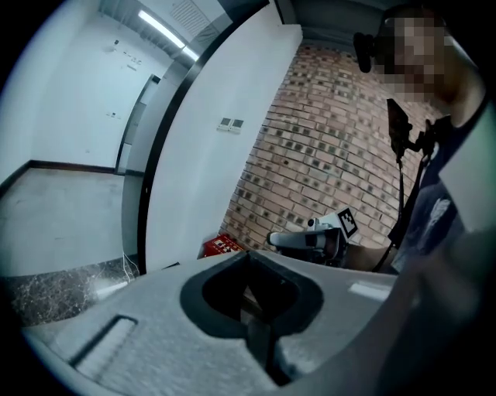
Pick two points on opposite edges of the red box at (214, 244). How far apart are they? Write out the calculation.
Real size ≈ 23.9 cm
Endpoints: (202, 247), (236, 241)
Size in pixels = √((236 - 202)² + (247 - 241)²) = 35 px
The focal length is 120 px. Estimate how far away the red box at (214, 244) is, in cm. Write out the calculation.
Distance from the camera = focal length × real size / size in pixels = 120 × 23.9 / 35 = 81.9 cm
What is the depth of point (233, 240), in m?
0.850
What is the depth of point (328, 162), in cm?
61.4
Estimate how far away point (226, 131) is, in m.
0.667
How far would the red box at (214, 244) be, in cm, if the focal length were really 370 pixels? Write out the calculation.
Distance from the camera = focal length × real size / size in pixels = 370 × 23.9 / 35 = 252.7 cm
